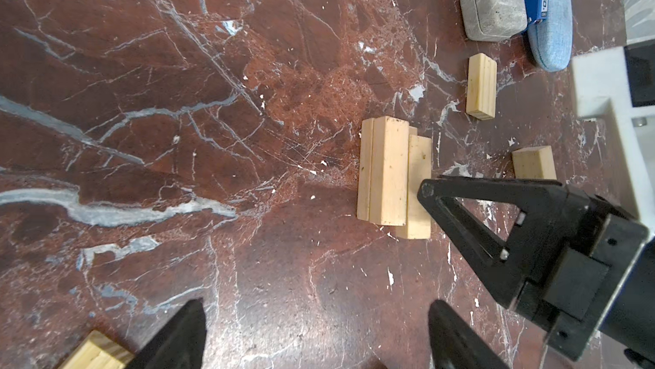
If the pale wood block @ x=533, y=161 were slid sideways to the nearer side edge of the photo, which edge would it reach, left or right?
right
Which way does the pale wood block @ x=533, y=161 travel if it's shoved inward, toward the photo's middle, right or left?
left
